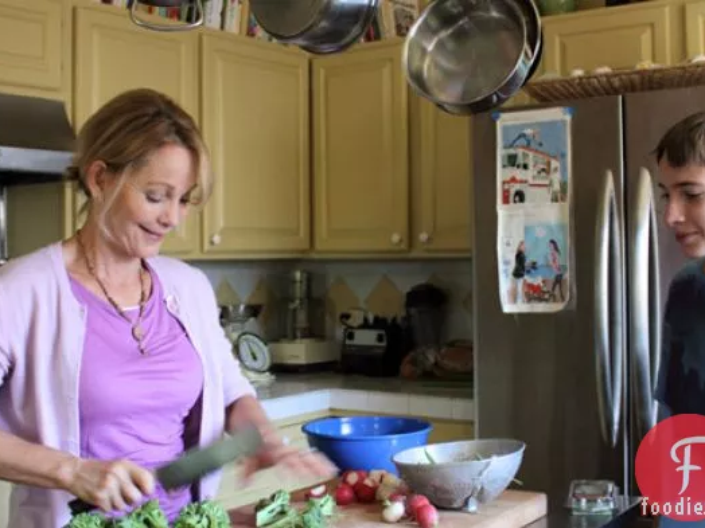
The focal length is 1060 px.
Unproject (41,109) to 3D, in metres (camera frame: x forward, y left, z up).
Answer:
(2.91, 0.86, 0.43)

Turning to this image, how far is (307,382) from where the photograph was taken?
368 centimetres

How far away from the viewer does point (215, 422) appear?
1.79 metres

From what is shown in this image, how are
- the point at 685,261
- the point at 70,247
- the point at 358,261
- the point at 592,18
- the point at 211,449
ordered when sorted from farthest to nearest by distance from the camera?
the point at 358,261 > the point at 592,18 > the point at 685,261 > the point at 70,247 > the point at 211,449

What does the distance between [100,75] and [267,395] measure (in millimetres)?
1103

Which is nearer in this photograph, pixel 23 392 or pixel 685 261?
pixel 23 392

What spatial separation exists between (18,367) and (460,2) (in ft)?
3.26

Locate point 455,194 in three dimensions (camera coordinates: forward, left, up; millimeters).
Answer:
(3571, -344, 234)

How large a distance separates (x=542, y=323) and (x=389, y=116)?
44.9 inches

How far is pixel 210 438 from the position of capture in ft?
5.82

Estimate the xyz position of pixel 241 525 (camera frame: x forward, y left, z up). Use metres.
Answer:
(1.62, 0.17, -0.40)

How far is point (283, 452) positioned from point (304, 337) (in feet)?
8.19

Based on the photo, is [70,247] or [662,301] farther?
[662,301]

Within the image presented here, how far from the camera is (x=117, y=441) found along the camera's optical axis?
1647mm

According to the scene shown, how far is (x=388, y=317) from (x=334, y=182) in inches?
23.3

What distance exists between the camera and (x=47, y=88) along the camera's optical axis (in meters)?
2.97

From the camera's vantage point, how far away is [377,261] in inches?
161

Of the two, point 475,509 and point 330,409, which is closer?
point 475,509

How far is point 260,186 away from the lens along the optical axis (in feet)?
12.1

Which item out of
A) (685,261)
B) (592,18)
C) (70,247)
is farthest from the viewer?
(592,18)

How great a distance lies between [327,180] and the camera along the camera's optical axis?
12.7 feet

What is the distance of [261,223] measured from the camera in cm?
370

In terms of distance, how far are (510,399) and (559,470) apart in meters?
0.23
